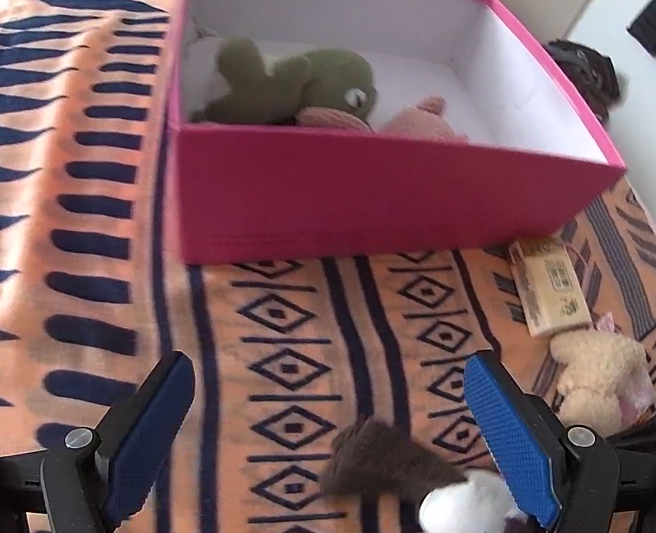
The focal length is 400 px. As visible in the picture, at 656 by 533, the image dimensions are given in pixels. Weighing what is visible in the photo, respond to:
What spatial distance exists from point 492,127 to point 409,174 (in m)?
0.229

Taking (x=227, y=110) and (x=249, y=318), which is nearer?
(x=249, y=318)

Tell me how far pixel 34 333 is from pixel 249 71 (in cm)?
19.2

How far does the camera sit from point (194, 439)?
17.3 cm

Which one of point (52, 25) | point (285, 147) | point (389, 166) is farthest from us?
point (52, 25)

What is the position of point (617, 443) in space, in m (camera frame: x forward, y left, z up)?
(0.158, -0.155, -0.097)

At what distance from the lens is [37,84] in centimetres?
24.1

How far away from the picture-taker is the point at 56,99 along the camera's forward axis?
234 millimetres

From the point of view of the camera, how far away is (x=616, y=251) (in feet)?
1.100

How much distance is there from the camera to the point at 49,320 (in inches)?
6.74

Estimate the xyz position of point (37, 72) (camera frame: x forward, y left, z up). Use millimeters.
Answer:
(247, 251, 163)

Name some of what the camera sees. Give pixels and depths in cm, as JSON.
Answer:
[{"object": "pink plush", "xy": [425, 119], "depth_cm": 23.4}, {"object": "cream teddy", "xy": [594, 369], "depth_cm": 21.1}, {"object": "tan carton", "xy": [552, 285], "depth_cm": 25.4}, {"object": "green plush frog", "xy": [321, 77], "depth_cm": 24.1}, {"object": "pink box", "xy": [380, 200], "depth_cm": 19.4}, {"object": "orange patterned blanket", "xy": [3, 207], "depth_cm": 18.9}]

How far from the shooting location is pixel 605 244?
0.334 metres

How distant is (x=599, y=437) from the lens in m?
0.065

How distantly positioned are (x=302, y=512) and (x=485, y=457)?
0.111 metres

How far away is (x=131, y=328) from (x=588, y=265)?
362 millimetres

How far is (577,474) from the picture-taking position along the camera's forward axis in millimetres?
58
